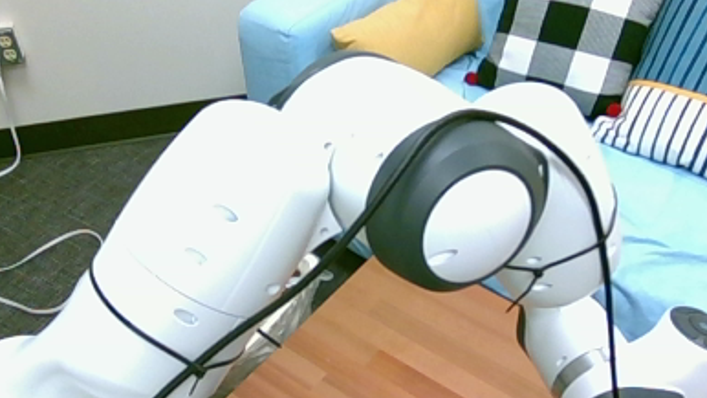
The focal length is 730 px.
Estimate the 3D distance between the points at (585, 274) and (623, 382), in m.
0.201
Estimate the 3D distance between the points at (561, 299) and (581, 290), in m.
0.016
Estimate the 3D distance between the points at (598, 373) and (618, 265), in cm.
18.2
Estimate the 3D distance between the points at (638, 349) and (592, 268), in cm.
21.1
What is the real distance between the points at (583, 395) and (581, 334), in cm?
6.6
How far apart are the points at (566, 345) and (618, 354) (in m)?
0.050
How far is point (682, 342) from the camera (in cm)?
68.7
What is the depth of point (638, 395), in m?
0.678
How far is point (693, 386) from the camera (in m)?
0.700
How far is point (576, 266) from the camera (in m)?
0.525
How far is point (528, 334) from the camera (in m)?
0.771
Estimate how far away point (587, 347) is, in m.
0.719
